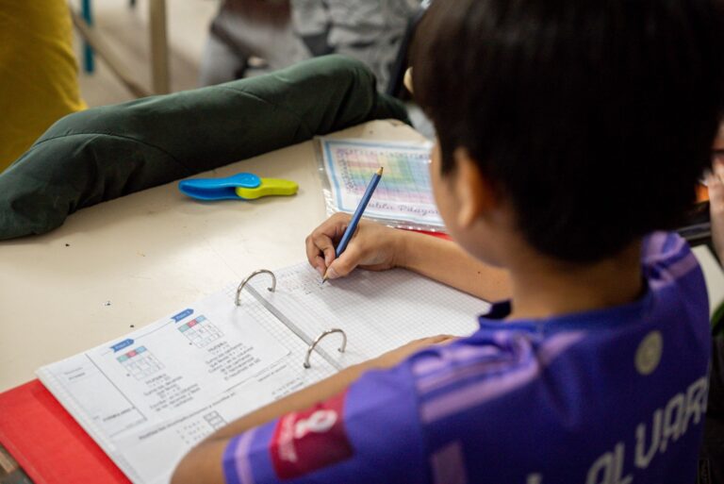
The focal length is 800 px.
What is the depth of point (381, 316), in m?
0.984
